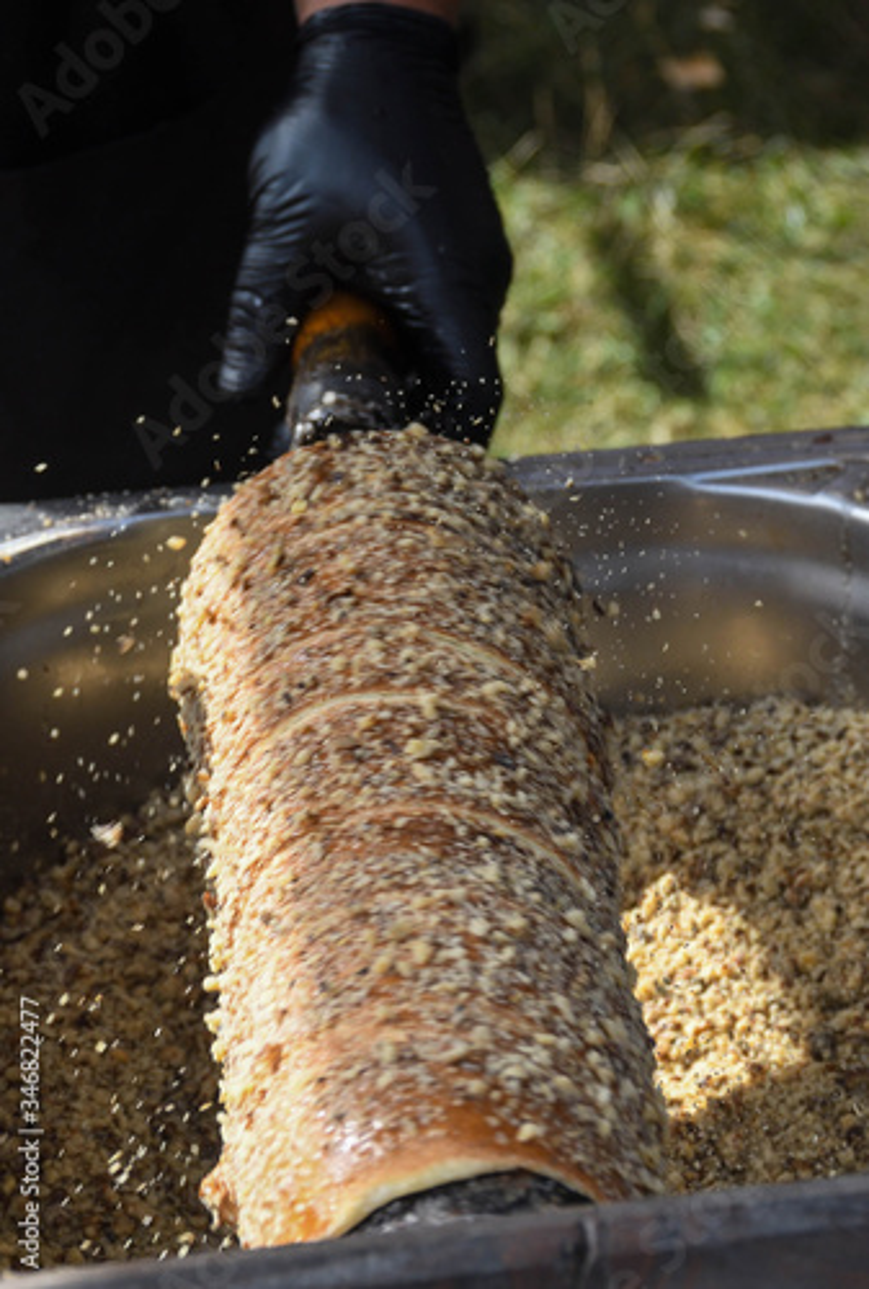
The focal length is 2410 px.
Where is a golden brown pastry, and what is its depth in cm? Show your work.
Location: (406, 846)
Opposite edges: (359, 436), (437, 1179)
Span in pixels = sqrt((437 - 359)**2 + (1179 - 436)**2) = 747 px
Physical span ~ 19.0 cm
Depth = focal length * physical span / span in pixels = 2410 * 19.0 / 747 = 61.3 cm
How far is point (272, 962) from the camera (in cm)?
59.6
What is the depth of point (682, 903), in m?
0.765
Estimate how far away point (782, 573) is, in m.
0.800
